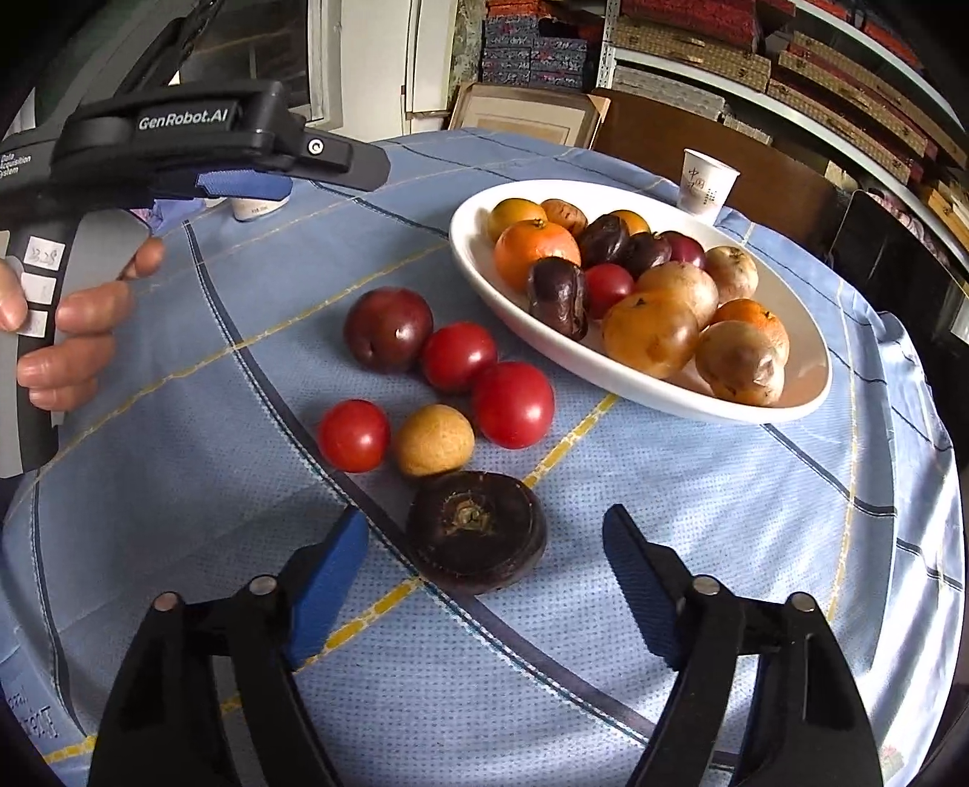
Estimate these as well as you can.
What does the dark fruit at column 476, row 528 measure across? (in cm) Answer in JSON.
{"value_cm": 4.0}
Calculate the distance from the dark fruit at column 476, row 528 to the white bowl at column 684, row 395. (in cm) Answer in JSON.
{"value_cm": 8.4}
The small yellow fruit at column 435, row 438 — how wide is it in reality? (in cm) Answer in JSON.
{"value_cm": 2.7}
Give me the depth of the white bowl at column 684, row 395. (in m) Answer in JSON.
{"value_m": 0.118}
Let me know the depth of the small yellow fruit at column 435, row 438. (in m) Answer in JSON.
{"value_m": 0.120}
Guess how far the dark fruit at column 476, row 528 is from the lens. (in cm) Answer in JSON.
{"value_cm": 10.4}
